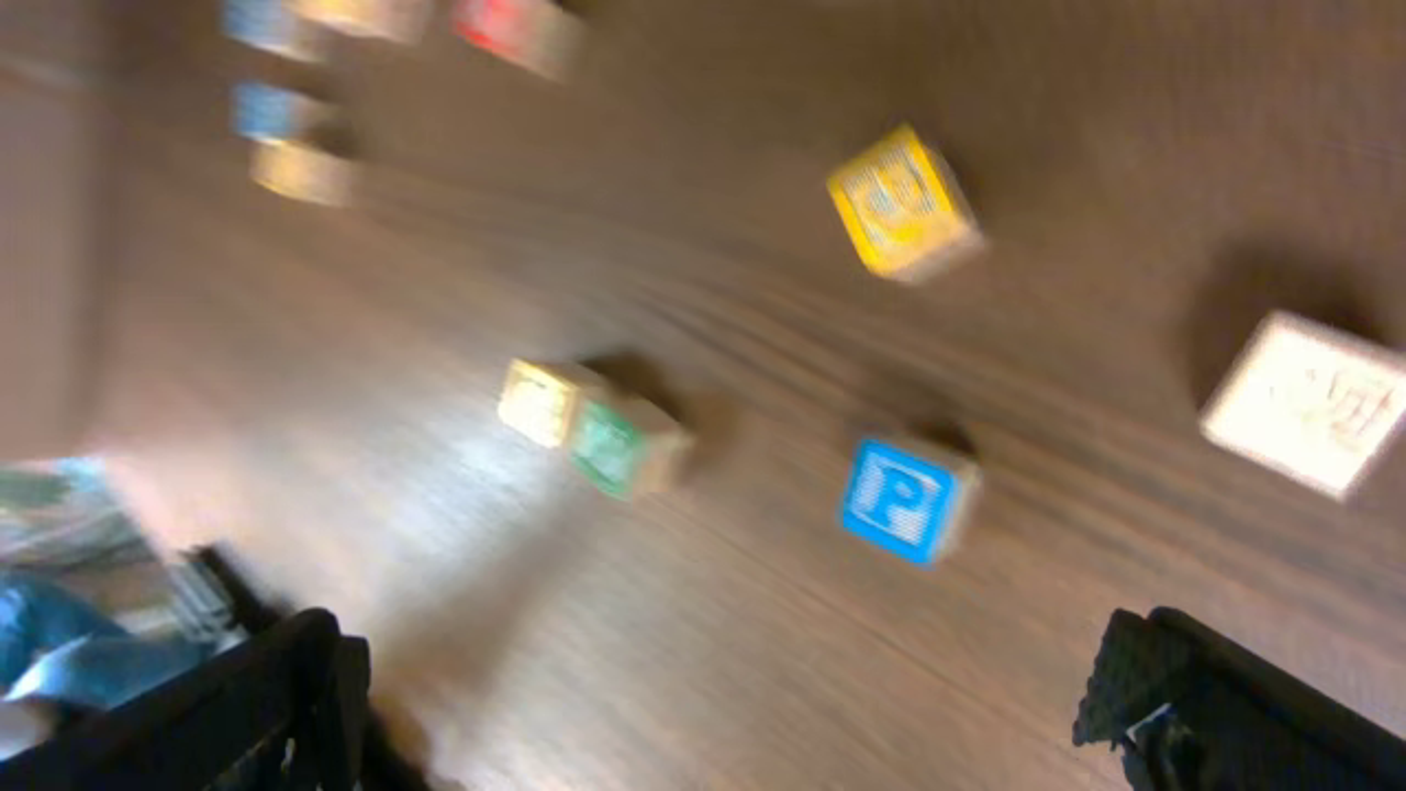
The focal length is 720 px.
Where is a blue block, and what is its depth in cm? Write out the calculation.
Pixel: (901, 508)
Endpoints: (848, 484), (959, 517)
Apparent span = sqrt((959 - 848)^2 + (517 - 484)^2) = 116 px
Real span ≈ 3.4 cm
Distance = focal length * real span / apparent span = 720 * 3.4 / 116 = 21.1 cm
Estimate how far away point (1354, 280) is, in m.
0.18
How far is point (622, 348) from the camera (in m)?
0.32
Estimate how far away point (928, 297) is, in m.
0.24
